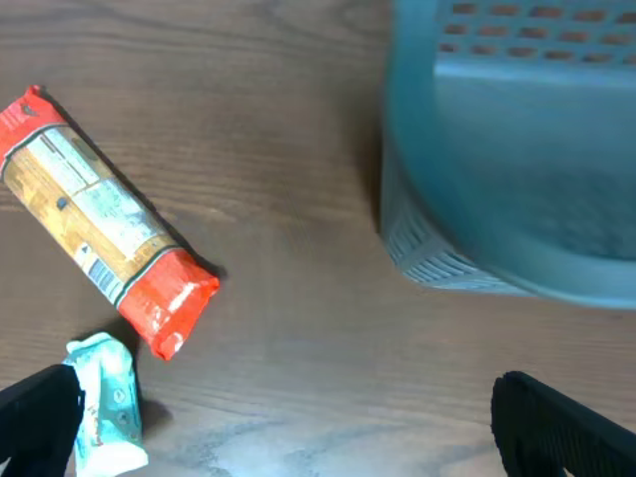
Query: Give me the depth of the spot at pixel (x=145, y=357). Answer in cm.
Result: 38.7 centimetres.
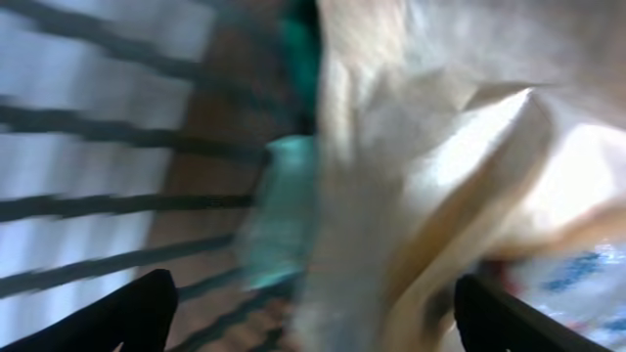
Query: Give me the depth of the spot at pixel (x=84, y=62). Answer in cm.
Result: 12.0 centimetres.
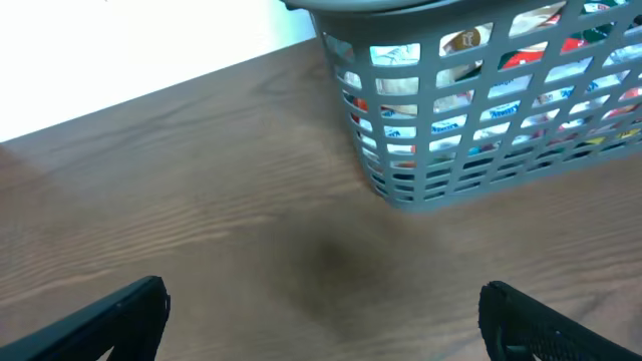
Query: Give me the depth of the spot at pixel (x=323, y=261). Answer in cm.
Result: 36.1 centimetres.
